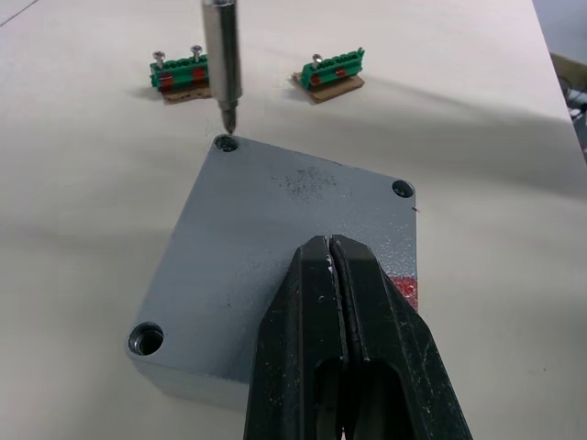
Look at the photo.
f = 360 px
I need to know which of pixel (258, 360) and the lid at pixel (248, 238) is farther from the camera.
Answer:
lid at pixel (248, 238)
Please identify which of pixel (351, 326) and pixel (213, 210) is nearest the camera.
Answer:
pixel (351, 326)
Pixel (161, 74) — depth? Measure in centimetres.
Answer:
19.7
